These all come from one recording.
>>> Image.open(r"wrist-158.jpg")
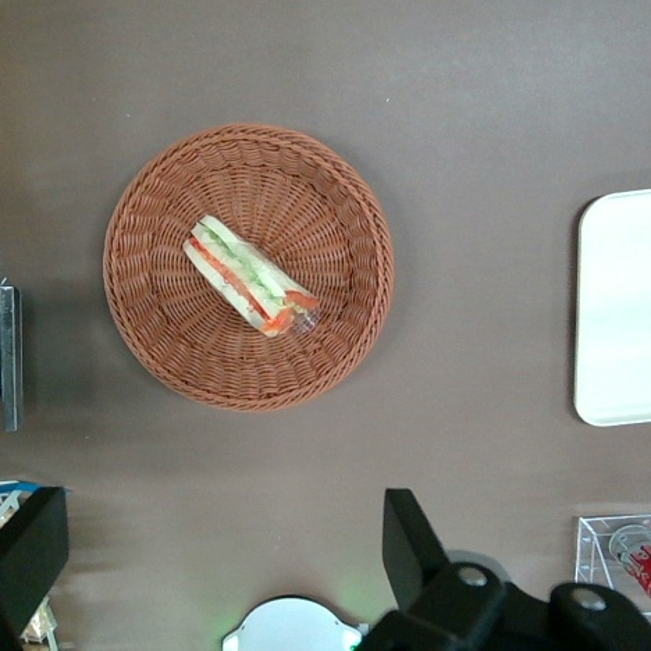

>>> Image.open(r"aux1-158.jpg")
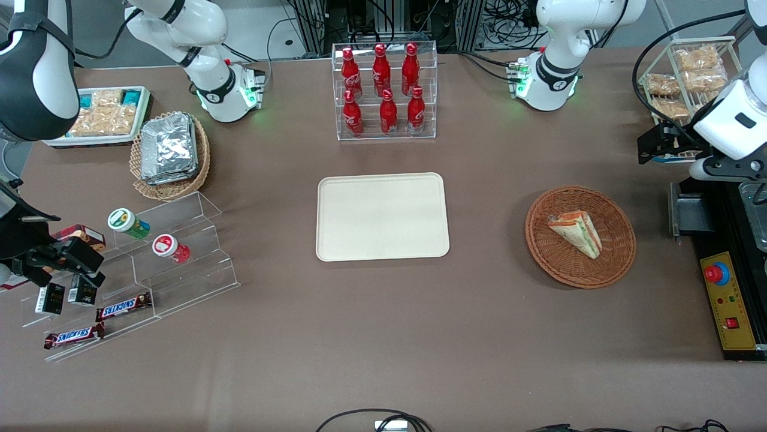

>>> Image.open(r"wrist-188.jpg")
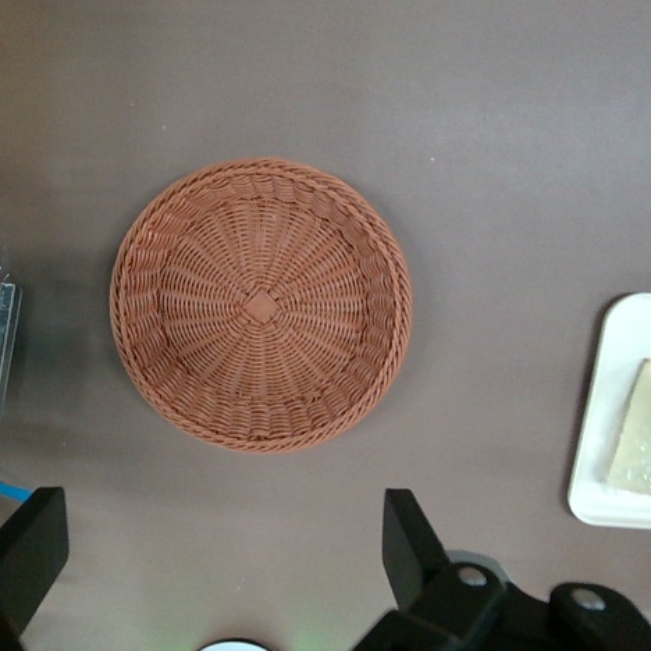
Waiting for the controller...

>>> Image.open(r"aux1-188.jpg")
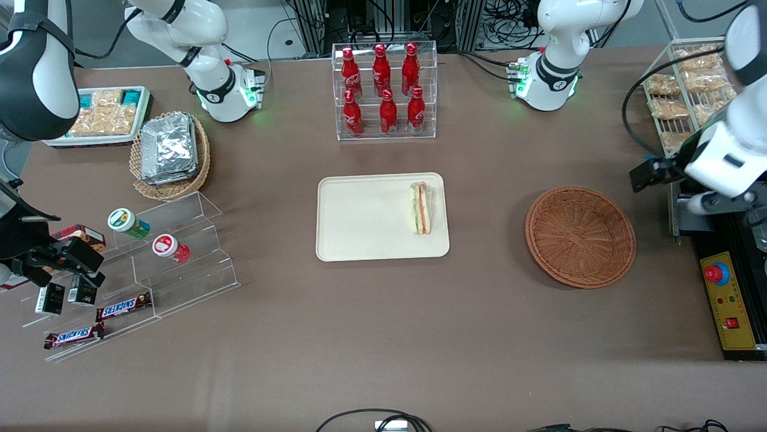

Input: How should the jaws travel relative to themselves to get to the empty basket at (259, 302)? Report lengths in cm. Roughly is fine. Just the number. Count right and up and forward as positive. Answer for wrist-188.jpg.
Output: +0, +1, +40
